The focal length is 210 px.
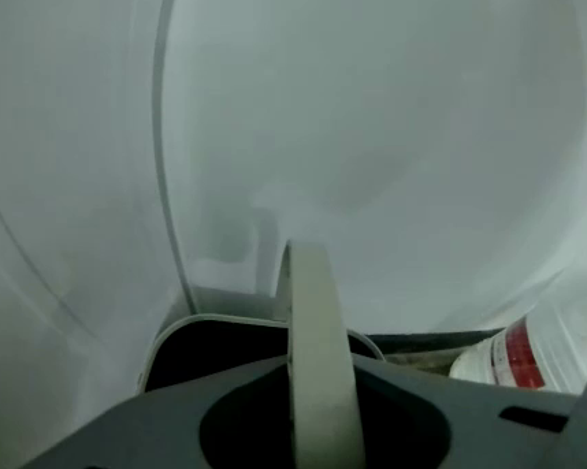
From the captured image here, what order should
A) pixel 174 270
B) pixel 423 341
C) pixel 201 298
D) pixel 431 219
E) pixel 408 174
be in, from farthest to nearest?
pixel 423 341
pixel 201 298
pixel 174 270
pixel 431 219
pixel 408 174

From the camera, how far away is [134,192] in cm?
12.6

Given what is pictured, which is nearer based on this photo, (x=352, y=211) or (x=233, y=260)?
(x=352, y=211)

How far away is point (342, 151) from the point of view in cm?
13.1

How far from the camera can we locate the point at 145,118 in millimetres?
108

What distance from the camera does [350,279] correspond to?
0.22 meters

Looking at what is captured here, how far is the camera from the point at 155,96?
0.10 meters

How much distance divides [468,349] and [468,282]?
1.026ft

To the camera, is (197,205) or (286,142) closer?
(286,142)

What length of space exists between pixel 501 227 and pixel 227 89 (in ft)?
0.93

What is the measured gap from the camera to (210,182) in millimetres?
144

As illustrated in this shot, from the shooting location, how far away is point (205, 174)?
140 millimetres

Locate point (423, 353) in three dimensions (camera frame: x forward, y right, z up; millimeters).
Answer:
(383, 307, -281)

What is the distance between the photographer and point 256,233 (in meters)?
0.17

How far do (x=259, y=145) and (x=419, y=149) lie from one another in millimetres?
109

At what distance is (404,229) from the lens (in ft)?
0.56

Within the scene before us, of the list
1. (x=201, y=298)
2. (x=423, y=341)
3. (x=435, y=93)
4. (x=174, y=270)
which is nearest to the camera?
(x=435, y=93)

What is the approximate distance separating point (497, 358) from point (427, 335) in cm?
15.9

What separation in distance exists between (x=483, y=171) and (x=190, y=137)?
22.3 centimetres

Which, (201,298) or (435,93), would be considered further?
(201,298)

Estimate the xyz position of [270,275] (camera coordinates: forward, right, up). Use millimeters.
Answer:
(209, -24, -42)

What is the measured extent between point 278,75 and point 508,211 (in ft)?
0.80

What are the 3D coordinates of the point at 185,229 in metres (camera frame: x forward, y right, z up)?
(0.169, -0.092, 0.006)
